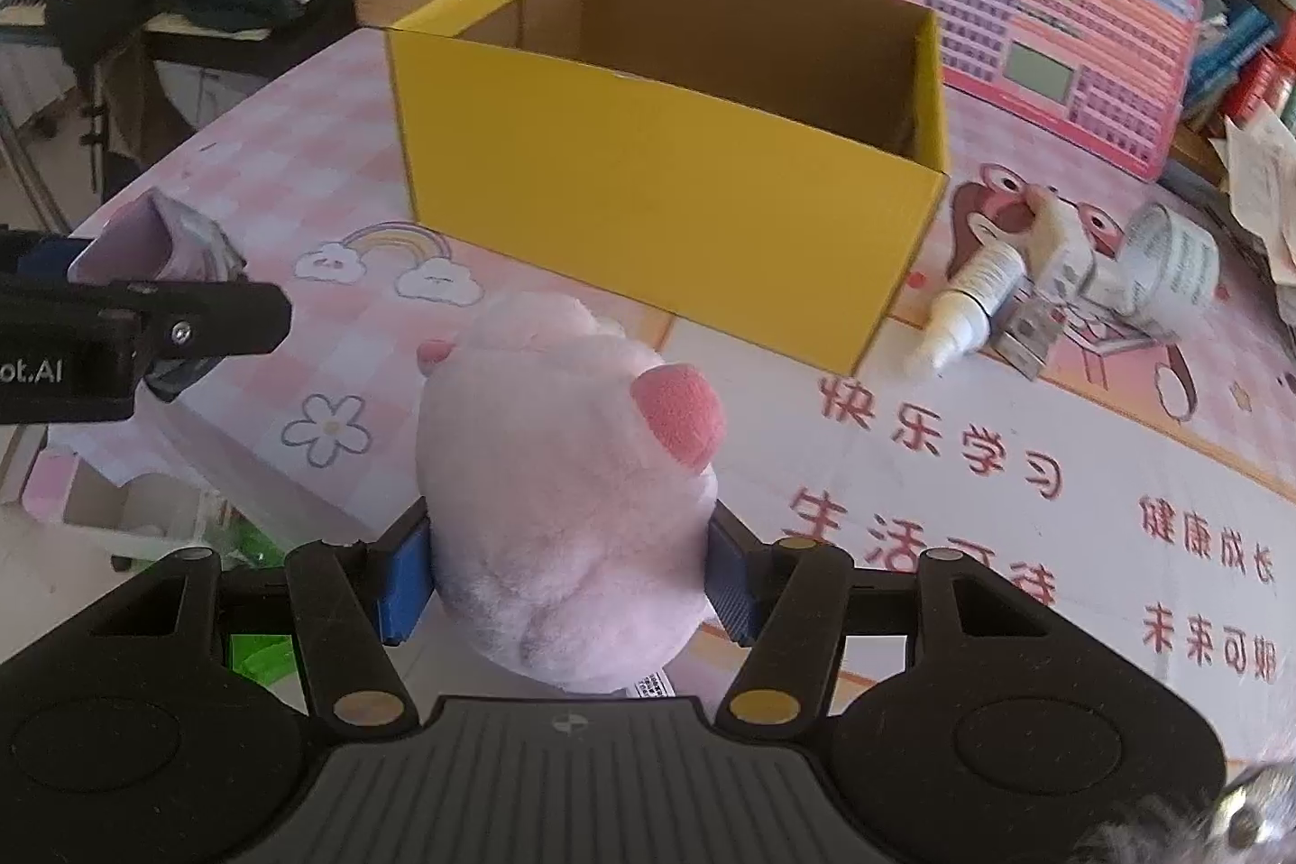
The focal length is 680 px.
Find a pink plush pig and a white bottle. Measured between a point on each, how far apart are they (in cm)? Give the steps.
Pink plush pig: at (571, 492), depth ≈ 11.1 cm
White bottle: at (971, 301), depth ≈ 29.0 cm
Difference across the image ≈ 20.6 cm
Depth difference = 29.0 − 11.1 = 17.9 cm
Distance = √(difference across the image² + depth difference²) = √(20.6² + 17.9²) = 27.3 cm
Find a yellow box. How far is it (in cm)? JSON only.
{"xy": [660, 177], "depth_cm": 26.5}
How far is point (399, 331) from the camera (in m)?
0.31
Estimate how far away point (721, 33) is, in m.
0.41
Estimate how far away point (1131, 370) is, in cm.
30.8
